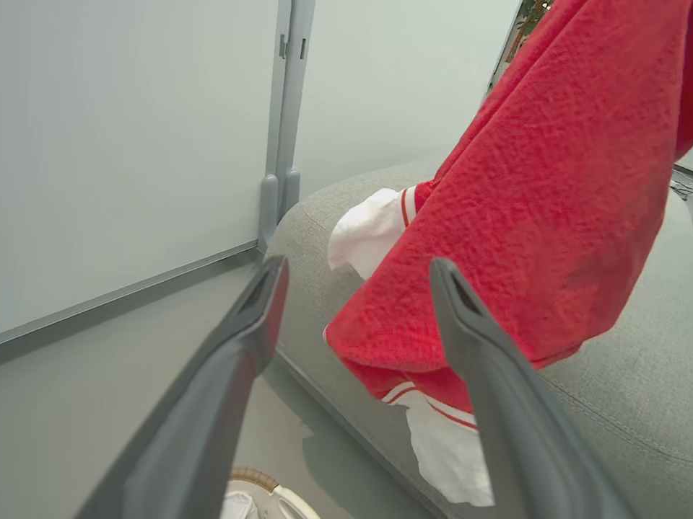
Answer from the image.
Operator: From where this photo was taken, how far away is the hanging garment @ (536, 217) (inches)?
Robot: It's about 8.1 inches away.
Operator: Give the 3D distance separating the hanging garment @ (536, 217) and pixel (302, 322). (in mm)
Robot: Estimated: 337 millimetres.
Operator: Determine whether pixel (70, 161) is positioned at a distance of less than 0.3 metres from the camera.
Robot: No
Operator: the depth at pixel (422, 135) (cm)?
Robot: Maybe 117.1 centimetres.
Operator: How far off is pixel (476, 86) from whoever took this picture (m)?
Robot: Looks like 1.279 metres.
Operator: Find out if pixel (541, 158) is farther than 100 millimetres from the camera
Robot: Yes
